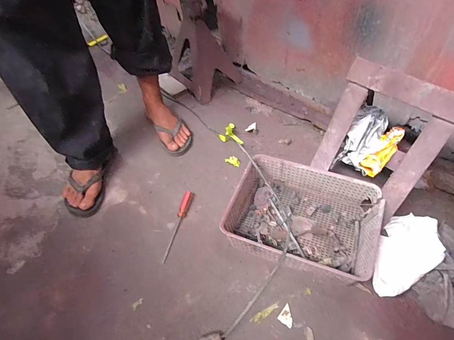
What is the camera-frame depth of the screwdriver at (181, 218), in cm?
74.3
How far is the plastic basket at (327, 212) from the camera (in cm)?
71.3
